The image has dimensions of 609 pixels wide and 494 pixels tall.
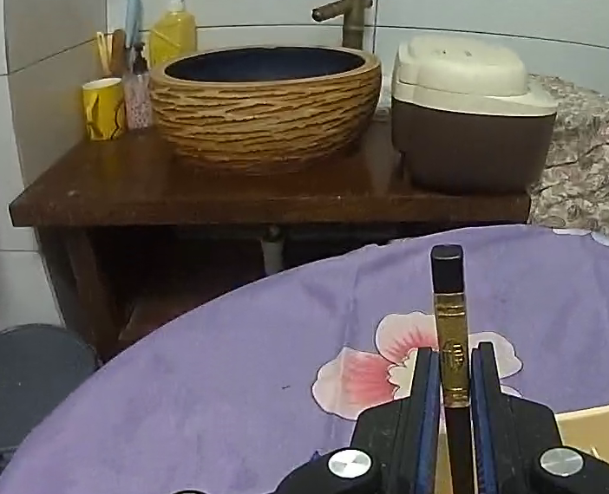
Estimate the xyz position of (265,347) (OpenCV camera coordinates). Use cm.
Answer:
(-3.4, 8.2, 43.3)

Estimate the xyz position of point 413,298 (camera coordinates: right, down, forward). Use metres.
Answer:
(0.098, 0.047, 0.475)

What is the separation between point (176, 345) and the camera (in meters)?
0.44

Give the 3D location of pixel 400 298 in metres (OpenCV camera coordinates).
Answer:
(0.086, 0.047, 0.476)

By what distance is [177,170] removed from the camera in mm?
813

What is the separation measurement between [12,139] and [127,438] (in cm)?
60.5

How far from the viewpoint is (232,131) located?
0.71 meters

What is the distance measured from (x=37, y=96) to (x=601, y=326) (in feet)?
2.91

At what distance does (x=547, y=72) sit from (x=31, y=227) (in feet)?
3.58

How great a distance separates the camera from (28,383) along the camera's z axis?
76.2 cm

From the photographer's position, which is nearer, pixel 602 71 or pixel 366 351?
pixel 366 351

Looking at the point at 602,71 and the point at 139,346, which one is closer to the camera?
the point at 139,346

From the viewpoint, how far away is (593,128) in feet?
2.34

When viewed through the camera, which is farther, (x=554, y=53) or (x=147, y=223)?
(x=554, y=53)

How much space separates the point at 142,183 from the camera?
777 mm

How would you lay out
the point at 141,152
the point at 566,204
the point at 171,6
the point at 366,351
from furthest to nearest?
the point at 171,6
the point at 141,152
the point at 566,204
the point at 366,351

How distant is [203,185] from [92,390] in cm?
41.5

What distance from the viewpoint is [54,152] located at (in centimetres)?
88.1

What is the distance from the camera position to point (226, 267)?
3.471 feet

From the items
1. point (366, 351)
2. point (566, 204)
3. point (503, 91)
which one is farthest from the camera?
point (566, 204)

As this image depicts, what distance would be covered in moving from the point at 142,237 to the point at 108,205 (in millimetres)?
299

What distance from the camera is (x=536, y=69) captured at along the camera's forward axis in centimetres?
105.1

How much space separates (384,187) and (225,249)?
1.587ft
